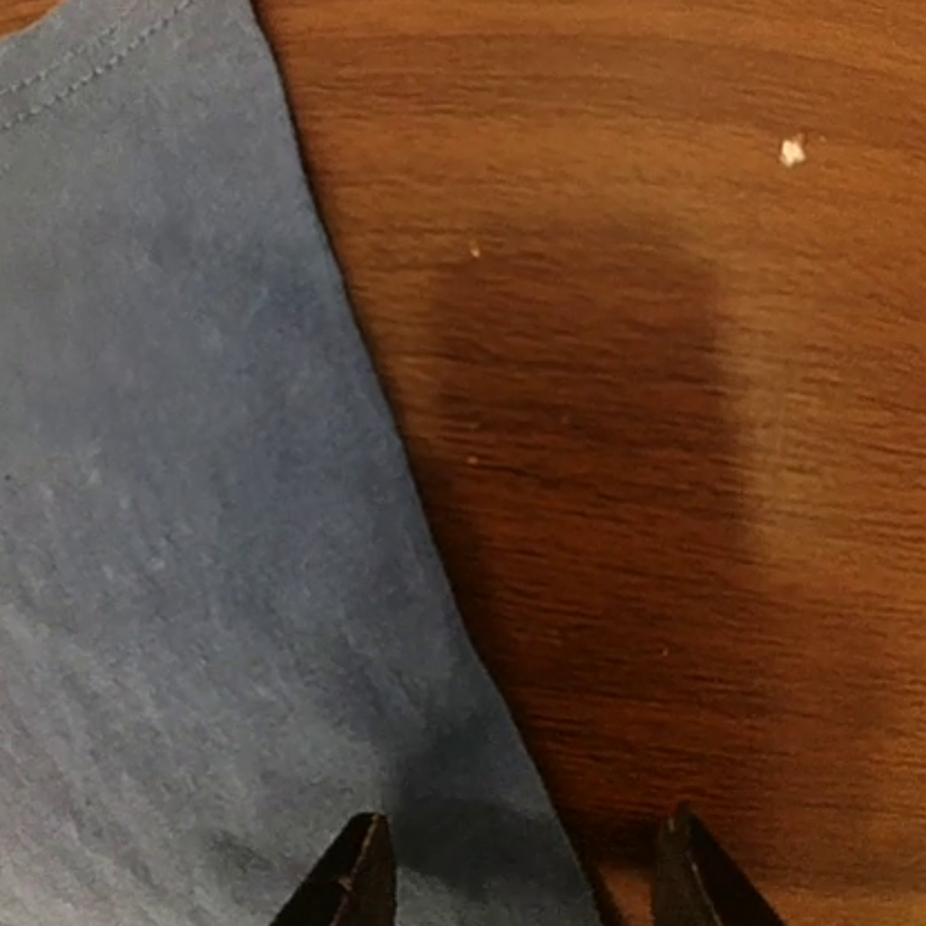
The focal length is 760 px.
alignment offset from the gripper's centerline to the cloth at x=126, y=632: Left by 5.8 centimeters, then up by 2.2 centimeters.
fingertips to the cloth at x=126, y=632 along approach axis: 1.8 centimeters.
